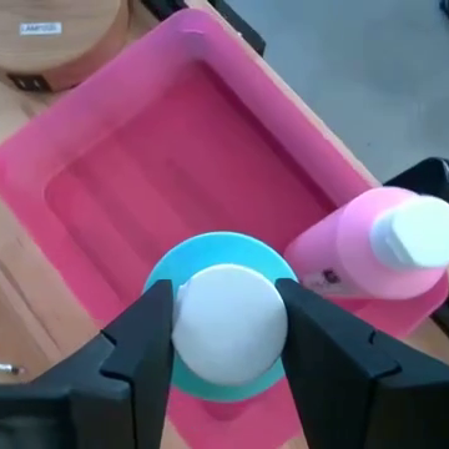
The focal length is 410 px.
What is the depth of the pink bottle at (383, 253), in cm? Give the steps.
Physical size ~ 4.9 cm
Endpoints: (349, 202), (413, 298)
Size in the image = sqrt((413 - 349)**2 + (298 - 202)**2) = 115 px
Distance = focal length * physical size / size in the image = 410 * 4.9 / 115 = 17.5 cm
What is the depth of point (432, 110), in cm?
123.9
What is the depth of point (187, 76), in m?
0.340
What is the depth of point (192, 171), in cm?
32.9
